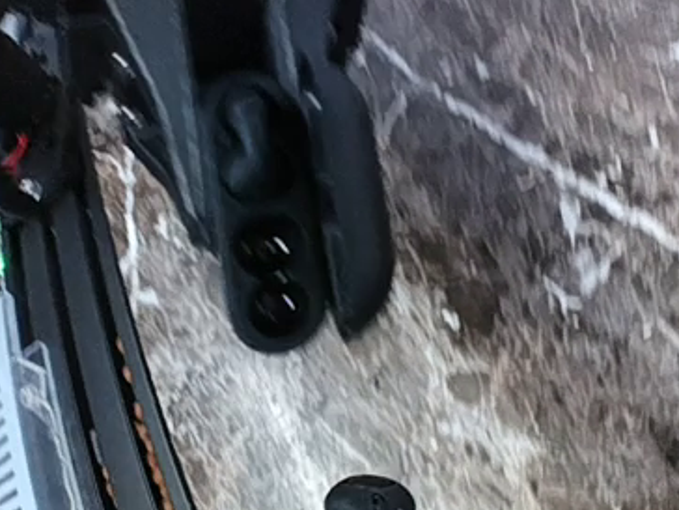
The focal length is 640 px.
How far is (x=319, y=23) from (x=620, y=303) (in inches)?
6.15

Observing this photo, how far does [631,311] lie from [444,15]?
0.195 meters

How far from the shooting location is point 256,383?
27.7 cm

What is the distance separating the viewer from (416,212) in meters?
0.286

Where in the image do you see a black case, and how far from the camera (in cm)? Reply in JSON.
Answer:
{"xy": [275, 266], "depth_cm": 14.4}

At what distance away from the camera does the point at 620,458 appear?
8.22 inches

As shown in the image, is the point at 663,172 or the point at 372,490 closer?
the point at 372,490

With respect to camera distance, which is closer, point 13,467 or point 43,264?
point 13,467

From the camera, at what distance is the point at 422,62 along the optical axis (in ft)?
1.064

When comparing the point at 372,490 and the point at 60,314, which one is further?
the point at 60,314

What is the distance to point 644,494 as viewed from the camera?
0.200 metres

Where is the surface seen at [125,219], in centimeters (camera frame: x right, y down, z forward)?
(-12.3, -2.0, 35.3)

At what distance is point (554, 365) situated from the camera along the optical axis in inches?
9.18

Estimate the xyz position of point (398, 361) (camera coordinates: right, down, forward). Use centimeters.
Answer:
(2.4, 4.3, 25.8)

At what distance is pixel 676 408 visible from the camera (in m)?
0.208

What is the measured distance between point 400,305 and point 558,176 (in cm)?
8.9

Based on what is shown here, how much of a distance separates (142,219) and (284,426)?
15.2 centimetres

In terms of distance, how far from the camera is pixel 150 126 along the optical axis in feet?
0.594
